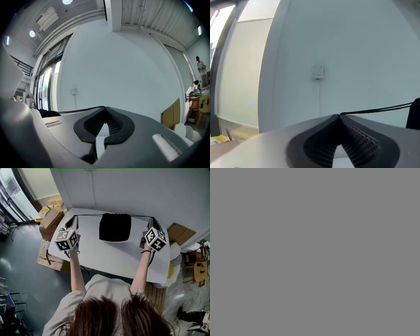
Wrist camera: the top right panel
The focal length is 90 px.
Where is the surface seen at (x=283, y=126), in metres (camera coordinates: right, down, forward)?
(-0.199, 0.265, 0.581)

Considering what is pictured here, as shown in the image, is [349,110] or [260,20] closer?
[349,110]

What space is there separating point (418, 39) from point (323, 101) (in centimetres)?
125.3

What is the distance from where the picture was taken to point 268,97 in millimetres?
585

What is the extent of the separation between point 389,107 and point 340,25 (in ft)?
2.396

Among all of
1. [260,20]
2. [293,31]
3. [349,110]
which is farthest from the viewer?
[260,20]

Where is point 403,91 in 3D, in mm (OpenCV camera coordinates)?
(700, 94, 551)

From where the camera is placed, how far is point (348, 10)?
0.623 m

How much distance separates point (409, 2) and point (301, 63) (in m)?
1.812

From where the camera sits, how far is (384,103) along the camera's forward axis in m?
0.555

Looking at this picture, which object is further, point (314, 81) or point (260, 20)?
point (260, 20)

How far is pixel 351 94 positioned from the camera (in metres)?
0.576

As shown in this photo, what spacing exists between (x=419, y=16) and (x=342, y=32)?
1.416 metres

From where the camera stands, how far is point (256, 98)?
0.921 metres

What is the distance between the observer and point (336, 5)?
63.1 centimetres

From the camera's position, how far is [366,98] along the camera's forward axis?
567 millimetres

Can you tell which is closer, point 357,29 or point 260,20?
point 357,29

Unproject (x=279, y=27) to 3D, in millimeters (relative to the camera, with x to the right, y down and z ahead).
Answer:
(-283, -401, 621)

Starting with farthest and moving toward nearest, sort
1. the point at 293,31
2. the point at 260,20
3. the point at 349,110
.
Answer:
1. the point at 260,20
2. the point at 293,31
3. the point at 349,110

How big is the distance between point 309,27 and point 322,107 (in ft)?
1.872

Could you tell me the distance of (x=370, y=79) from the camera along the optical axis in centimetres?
57.5

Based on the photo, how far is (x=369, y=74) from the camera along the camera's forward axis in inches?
22.75

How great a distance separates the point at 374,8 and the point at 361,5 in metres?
0.150
